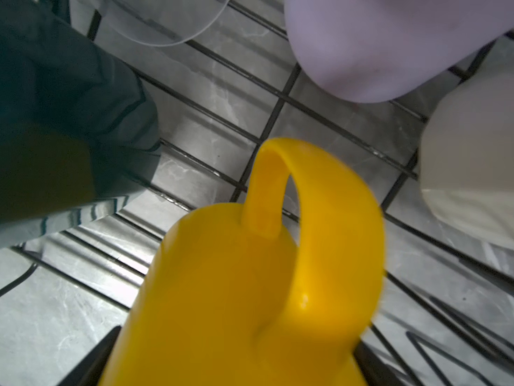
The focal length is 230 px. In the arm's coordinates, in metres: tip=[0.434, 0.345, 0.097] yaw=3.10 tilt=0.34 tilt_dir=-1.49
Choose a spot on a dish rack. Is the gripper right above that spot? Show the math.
Dish rack: pixel (470, 368)
Spot straight below the gripper: (229, 267)
Gap right in the picture ≈ 0.176 m
Gap up in the picture ≈ -0.068 m
Picture right, in the arm's axes = (cos(yaw), sin(yaw)) = (cos(3.10), sin(3.10)) = (-0.999, 0.042)
Picture up, in the arm's axes = (-sin(yaw), cos(yaw)) = (-0.042, -0.999)
Move = gap right × picture right + gap up × picture up = 0.176 × (-0.999, 0.042) + (-0.068) × (-0.042, -0.999) = (-0.173, 0.075) m
Target = tip + move = (0.434, 0.345) + (-0.173, 0.075) = (0.261, 0.420) m
Distance to move = √((-0.173)² + 0.075²) = 0.189 m
Lined up (within 0.02 m)? 0.189 ≥ 0.02, so no
